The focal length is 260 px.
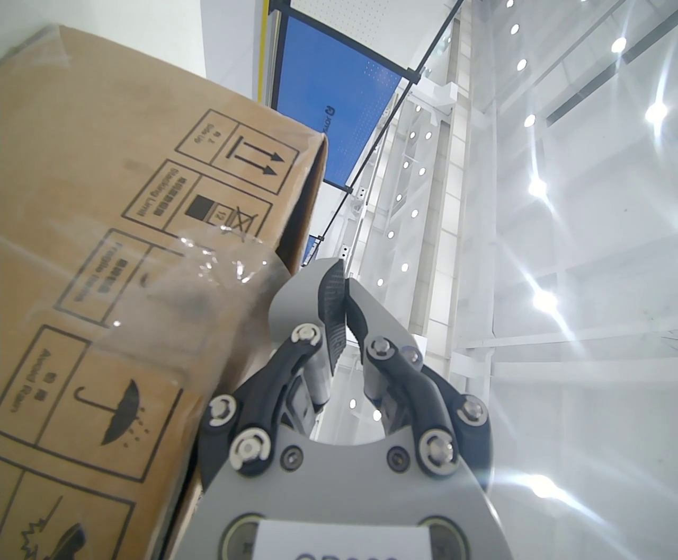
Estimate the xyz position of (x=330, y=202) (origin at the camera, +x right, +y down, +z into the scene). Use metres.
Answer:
(-0.192, -0.992, 3.227)

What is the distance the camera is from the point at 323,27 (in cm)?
169.9

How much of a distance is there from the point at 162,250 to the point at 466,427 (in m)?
0.118

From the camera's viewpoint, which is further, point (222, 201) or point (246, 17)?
point (246, 17)

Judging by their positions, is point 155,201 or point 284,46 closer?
point 155,201

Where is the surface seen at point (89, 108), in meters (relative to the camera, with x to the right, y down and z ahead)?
(-0.115, -0.076, 0.102)

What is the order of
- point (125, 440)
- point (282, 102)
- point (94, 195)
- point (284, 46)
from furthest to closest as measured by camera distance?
1. point (282, 102)
2. point (284, 46)
3. point (94, 195)
4. point (125, 440)

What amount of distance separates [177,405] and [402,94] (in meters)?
2.517

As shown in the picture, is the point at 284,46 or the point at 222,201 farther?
the point at 284,46

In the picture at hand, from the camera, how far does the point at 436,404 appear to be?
69 mm

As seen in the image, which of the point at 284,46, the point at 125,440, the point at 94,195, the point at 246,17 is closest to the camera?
the point at 125,440

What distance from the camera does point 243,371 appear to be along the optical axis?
9.9 cm

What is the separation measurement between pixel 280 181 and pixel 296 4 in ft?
7.840

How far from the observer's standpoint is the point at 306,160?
13.6 cm

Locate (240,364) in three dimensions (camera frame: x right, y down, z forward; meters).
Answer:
(-0.041, 0.033, 0.097)

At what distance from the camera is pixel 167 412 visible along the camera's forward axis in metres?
0.076

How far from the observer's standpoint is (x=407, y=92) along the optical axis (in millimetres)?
1973

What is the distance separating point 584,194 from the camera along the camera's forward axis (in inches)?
131.44

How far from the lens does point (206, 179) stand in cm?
11.1

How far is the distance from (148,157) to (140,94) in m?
0.041

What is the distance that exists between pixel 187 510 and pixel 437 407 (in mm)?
91

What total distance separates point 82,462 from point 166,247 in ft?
0.234

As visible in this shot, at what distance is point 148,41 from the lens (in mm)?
179
